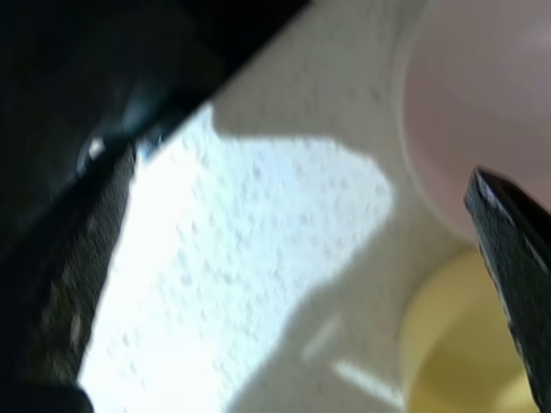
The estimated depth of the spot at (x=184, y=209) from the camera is 20.5 centimetres.
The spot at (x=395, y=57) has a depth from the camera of 18.9 centimetres.
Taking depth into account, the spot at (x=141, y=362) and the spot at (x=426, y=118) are 17.3 centimetres apart.
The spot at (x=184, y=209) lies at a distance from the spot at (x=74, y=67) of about 7.2 centimetres.
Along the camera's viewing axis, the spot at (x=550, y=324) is 8.3 centimetres out.
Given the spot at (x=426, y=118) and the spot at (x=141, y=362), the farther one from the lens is the spot at (x=141, y=362).
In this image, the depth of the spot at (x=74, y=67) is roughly 17.7 centimetres.
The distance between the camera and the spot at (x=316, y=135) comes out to 19.8 centimetres.
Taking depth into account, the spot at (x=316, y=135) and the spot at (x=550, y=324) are 12.9 centimetres apart.
